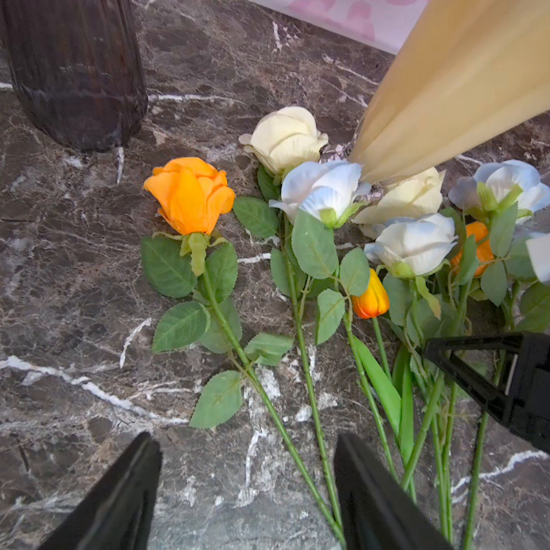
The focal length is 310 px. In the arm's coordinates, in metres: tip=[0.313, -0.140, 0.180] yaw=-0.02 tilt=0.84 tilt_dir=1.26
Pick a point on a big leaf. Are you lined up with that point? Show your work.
Big leaf: pixel (219, 404)
Spot straight below the gripper: (184, 410)
Gap right in the image ≈ 0.028 m
Gap up in the image ≈ 0.005 m
Image right, in the arm's axes = (cos(yaw), sin(yaw)) = (cos(-0.02), sin(-0.02)) = (1.000, -0.020)
Image up, in the arm's axes = (-sin(yaw), cos(yaw)) = (0.020, 1.000)
Move = gap right × image right + gap up × image up = 0.028 × (1.000, -0.020) + 0.005 × (0.020, 1.000) = (0.028, 0.004) m
New position = tip + move = (0.313, -0.140) + (0.028, 0.004) = (0.341, -0.136) m
Length of the move = √(0.028² + 0.004²) = 0.028 m
Lined up (within 0.02 m)? 0.028 ≥ 0.02, so no
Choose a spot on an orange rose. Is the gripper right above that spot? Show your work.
Orange rose: pixel (191, 191)
Spot straight below the gripper: (184, 410)
Gap right in the image ≈ -0.010 m (as if seen from straight overhead; perspective puts the point's pixel right of the landing spot)
Gap up in the image ≈ 0.154 m
Image right, in the arm's axes = (cos(yaw), sin(yaw)) = (cos(-0.02), sin(-0.02)) = (1.000, -0.020)
Image up, in the arm's axes = (-sin(yaw), cos(yaw)) = (0.020, 1.000)
Move = gap right × image right + gap up × image up = -0.010 × (1.000, -0.020) + 0.154 × (0.020, 1.000) = (-0.007, 0.154) m
New position = tip + move = (0.313, -0.140) + (-0.007, 0.154) = (0.306, 0.014) m
Length of the move = √((-0.007)² + 0.154²) = 0.154 m
Lined up (within 0.02 m)? 0.154 ≥ 0.02, so no
